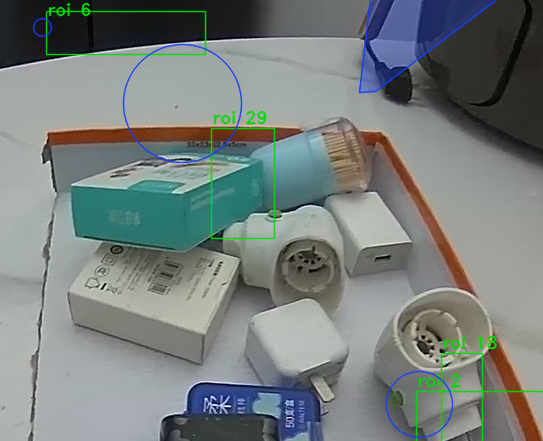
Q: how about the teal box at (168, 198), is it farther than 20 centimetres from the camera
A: Yes.
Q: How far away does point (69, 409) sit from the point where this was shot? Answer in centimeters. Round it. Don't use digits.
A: Twenty-five centimetres.
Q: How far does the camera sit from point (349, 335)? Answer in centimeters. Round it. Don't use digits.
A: Thirty centimetres.
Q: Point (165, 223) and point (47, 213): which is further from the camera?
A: Point (47, 213).
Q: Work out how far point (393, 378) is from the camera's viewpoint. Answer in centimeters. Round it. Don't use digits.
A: Twenty-four centimetres.
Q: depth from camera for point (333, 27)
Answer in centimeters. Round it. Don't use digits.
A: One hundred twenty centimetres.
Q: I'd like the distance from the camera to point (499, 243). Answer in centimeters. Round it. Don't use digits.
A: Forty centimetres.
